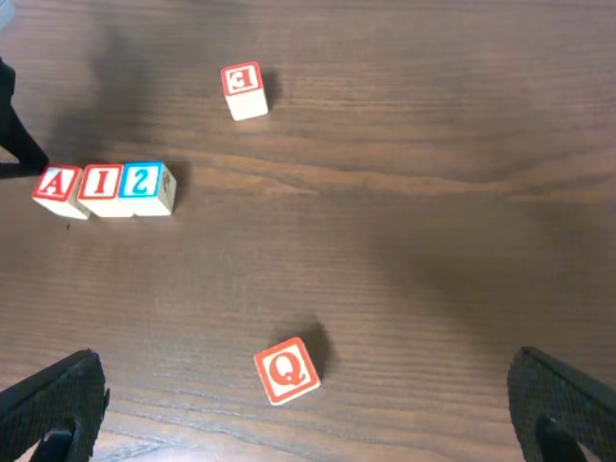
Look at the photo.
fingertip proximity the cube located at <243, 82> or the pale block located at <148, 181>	The pale block
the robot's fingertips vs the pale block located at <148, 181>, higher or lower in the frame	Lower
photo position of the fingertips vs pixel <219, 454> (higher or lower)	Higher
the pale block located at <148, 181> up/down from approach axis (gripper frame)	Down 22 mm
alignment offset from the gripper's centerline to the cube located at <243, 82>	Left 46 mm / up 40 mm
